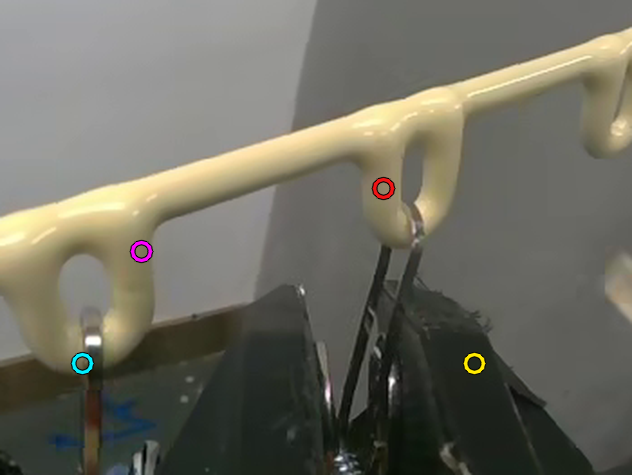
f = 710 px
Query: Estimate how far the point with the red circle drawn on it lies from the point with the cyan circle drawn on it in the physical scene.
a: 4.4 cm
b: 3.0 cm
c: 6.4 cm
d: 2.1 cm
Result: a
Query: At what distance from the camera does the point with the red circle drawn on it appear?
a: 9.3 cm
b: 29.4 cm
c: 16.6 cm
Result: a
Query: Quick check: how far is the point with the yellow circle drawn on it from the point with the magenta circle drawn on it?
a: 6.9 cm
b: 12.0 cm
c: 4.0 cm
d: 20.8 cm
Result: c
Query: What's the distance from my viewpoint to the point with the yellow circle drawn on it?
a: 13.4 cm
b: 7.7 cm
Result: b
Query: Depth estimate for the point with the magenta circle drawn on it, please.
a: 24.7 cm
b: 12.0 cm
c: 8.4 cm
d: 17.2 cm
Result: c
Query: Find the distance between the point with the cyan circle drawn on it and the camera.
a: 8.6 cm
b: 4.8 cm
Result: a
